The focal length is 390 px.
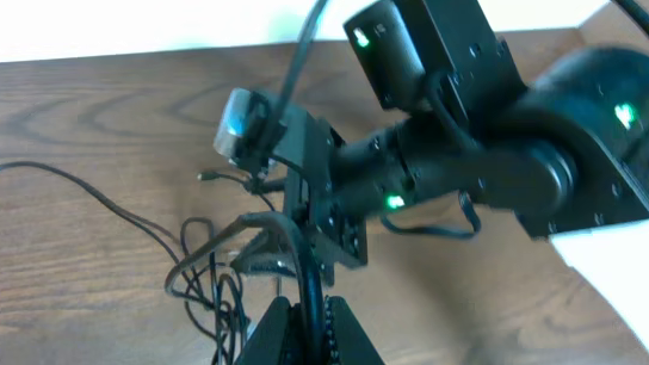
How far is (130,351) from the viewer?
0.44 metres

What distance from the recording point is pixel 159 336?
0.45m

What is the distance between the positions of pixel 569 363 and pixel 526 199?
0.58 metres

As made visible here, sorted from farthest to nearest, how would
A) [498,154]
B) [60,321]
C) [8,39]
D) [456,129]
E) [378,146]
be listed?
1. [8,39]
2. [60,321]
3. [378,146]
4. [456,129]
5. [498,154]

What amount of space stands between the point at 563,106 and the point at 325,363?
148 millimetres

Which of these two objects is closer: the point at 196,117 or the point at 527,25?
the point at 196,117

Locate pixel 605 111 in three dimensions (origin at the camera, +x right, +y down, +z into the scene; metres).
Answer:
(0.116, -0.029, 0.164)

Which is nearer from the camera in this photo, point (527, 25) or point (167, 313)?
point (167, 313)

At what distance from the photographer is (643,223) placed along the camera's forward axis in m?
0.16

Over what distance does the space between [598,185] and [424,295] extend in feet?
1.45

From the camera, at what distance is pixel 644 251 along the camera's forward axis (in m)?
0.17

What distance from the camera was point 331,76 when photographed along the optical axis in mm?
650

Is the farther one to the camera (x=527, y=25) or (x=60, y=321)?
(x=527, y=25)

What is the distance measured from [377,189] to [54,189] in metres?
0.43

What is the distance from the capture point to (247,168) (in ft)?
0.77

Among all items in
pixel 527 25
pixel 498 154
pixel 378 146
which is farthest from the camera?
pixel 527 25

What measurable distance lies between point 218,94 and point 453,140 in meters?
0.45

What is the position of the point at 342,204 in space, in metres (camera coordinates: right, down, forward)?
(0.012, 0.015, 0.263)

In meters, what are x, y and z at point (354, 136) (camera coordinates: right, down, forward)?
(0.048, -0.074, 0.625)

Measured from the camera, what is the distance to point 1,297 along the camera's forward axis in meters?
0.42

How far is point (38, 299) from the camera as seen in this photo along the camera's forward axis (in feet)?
1.41

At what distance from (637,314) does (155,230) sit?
47.5cm

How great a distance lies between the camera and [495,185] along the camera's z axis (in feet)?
0.61
